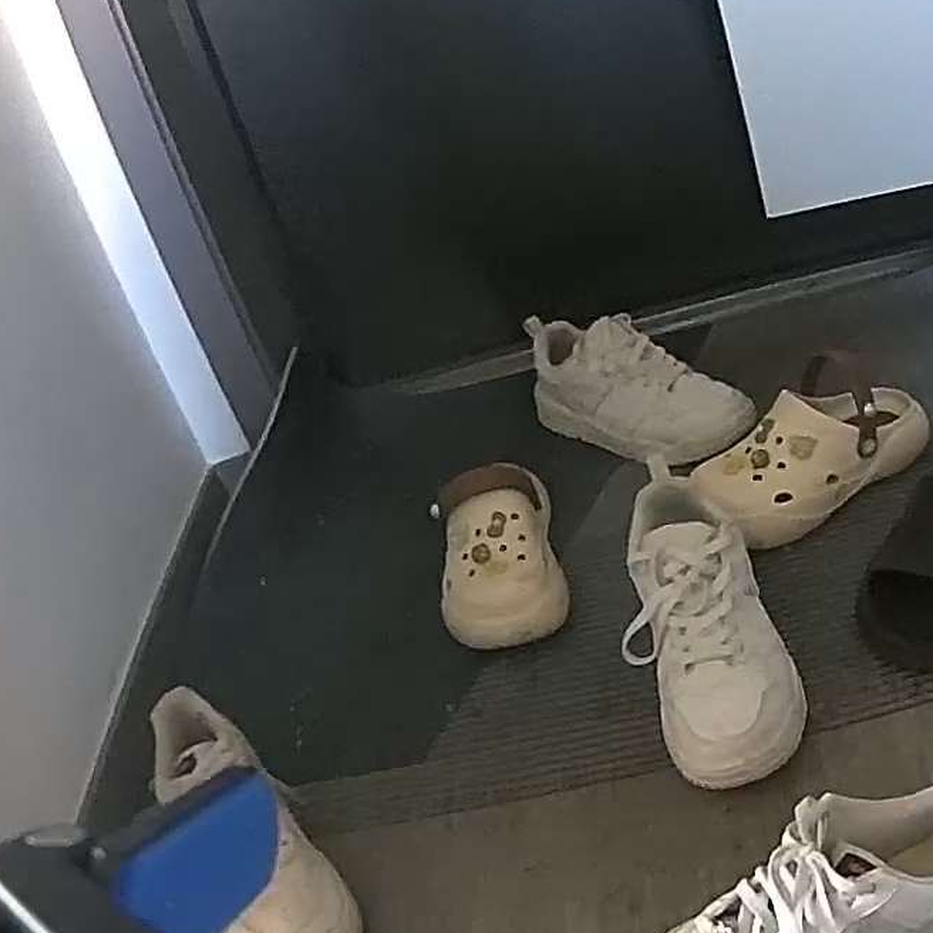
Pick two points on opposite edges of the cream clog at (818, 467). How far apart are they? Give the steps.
Physical size ≈ 11.4 cm
Endpoints: (773, 402), (844, 505)
Size in the image = √((844 − 773)² + (505 − 402)²) = 125 px
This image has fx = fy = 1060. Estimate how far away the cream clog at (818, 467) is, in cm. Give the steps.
Distance = focal length × physical size ÷ size in the image = 1060 × 11.4 ÷ 125 = 96.7 cm
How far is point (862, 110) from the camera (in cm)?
106.3
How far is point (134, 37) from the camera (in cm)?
95.9
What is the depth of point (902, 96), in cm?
105.3
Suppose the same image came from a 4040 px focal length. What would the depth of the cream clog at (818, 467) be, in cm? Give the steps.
Distance = focal length × physical size ÷ size in the image = 4040 × 11.4 ÷ 125 = 368.4 cm
